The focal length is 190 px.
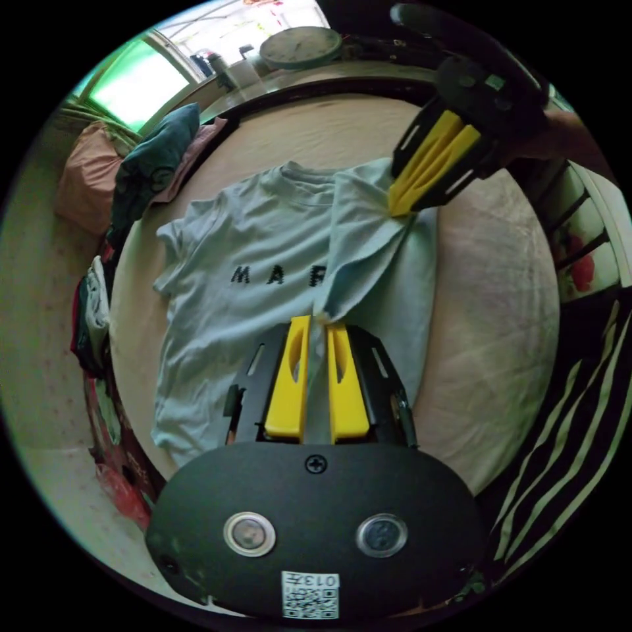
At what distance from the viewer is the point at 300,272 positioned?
0.715 ft

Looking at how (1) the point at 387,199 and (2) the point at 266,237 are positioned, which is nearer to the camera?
(1) the point at 387,199

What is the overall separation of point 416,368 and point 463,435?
0.11m

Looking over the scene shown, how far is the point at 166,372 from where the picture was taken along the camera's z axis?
0.888 ft

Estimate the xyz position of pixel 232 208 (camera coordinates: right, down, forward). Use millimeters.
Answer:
(-144, -189, 257)

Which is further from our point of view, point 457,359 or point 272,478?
point 457,359

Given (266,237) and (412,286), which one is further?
(266,237)

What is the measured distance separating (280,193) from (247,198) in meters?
0.06

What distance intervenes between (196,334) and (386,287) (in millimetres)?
280

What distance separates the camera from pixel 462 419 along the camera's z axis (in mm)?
152

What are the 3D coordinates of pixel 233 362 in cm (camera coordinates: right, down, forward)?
(-11.2, 5.4, 22.5)

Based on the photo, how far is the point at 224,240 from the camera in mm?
253

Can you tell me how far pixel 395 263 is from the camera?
184 mm

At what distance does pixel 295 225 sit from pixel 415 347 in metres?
0.21

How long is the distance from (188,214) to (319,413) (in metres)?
0.40

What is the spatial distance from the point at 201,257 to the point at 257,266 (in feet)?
0.39

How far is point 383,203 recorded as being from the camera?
18.8 centimetres

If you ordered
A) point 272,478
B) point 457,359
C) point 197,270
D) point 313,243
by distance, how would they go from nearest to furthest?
point 272,478 → point 457,359 → point 313,243 → point 197,270

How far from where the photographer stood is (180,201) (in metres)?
0.34

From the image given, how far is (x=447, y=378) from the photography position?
165mm

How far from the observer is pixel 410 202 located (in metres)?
0.14

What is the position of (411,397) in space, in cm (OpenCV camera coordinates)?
(9.5, 7.7, 16.3)

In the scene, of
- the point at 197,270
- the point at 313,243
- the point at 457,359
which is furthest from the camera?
the point at 197,270
